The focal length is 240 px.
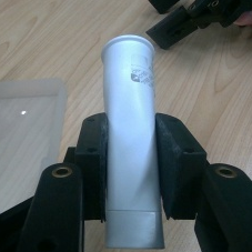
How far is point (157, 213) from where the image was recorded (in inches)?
3.21

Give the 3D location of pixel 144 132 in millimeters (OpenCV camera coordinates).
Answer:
(7, 3, 91)

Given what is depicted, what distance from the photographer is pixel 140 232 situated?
3.07 inches

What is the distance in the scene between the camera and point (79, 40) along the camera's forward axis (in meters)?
0.253

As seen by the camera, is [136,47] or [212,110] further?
[212,110]

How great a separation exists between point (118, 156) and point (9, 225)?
41 mm

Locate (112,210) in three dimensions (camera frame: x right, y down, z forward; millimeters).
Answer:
(-5, 28, 80)

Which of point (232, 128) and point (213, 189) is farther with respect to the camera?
point (232, 128)

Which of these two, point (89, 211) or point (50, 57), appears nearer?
point (89, 211)

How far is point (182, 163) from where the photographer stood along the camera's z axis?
7.5 cm

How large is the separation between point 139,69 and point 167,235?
104 mm

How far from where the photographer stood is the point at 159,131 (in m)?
0.094

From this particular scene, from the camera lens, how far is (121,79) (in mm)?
97

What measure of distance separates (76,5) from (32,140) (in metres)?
0.188

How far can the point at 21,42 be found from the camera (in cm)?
25.8

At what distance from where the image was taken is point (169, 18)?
0.677 feet

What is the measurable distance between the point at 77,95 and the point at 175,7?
155 millimetres
